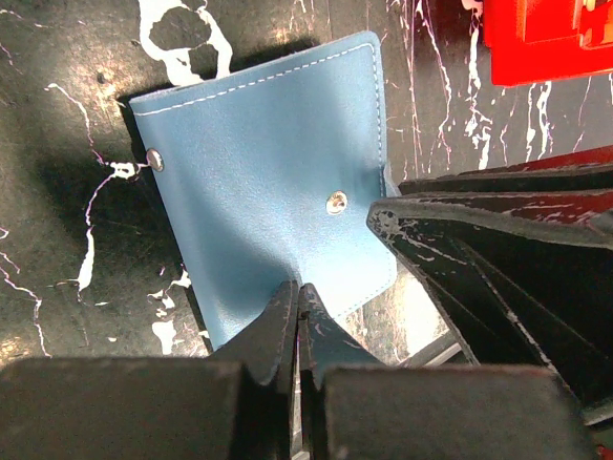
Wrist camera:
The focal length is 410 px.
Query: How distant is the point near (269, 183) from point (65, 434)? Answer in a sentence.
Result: Point (65, 434) and the point near (269, 183) sit about 10.2 centimetres from each other.
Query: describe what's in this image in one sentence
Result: A blue leather-look pouch with light stitching and metal snaps lies on a dark marbled surface, with black gripper fingers in front of it and part of a red object at the top right.
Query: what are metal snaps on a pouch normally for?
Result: They fasten parts of the pouch together or hold it closed.
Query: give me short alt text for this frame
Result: Gripper reaching over a blue stitched pouch on a dark marbled surface.
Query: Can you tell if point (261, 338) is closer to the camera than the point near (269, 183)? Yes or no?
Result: yes
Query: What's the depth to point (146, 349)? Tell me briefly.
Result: In camera coordinates, point (146, 349) has a depth of 14.2 centimetres.
